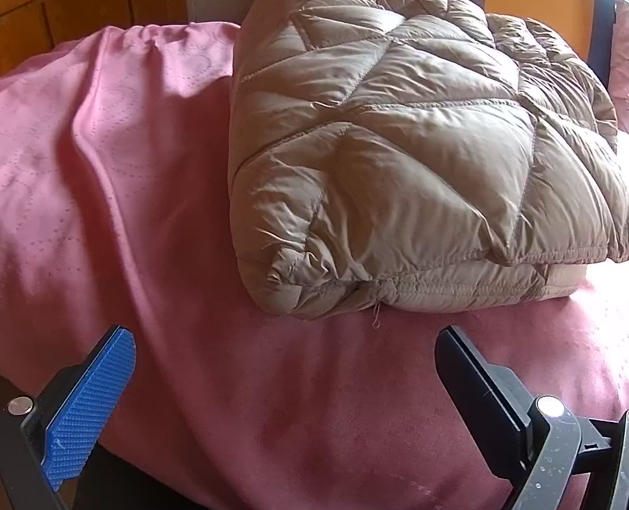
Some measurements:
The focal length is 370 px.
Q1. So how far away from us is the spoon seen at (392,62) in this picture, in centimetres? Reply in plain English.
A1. This photo doesn't show any spoon.

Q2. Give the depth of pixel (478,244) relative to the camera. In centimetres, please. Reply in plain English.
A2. Roughly 15.7 cm from the viewpoint.

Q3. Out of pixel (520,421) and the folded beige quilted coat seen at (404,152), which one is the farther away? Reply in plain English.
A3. I'd go with the folded beige quilted coat seen at (404,152).

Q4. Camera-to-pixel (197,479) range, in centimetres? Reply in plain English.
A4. I'd say 18.8 cm.

